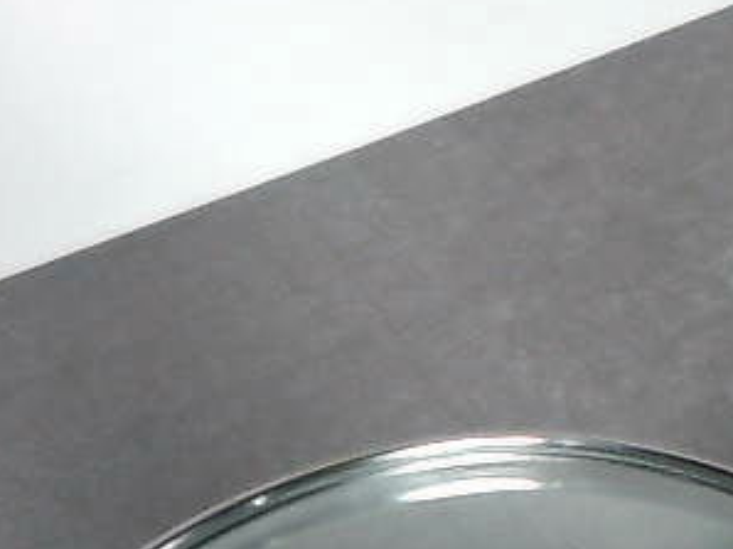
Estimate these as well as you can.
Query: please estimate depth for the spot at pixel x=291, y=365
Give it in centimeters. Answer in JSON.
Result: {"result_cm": 57.6}
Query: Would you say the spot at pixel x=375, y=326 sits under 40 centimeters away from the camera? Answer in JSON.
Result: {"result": false}
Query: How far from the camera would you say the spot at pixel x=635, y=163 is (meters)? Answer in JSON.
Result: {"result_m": 0.659}
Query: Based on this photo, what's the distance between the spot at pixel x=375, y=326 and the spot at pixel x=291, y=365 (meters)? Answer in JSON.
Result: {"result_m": 0.048}
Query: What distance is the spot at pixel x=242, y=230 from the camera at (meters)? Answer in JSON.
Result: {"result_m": 0.660}
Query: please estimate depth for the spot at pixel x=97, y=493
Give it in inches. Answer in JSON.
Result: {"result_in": 20.9}
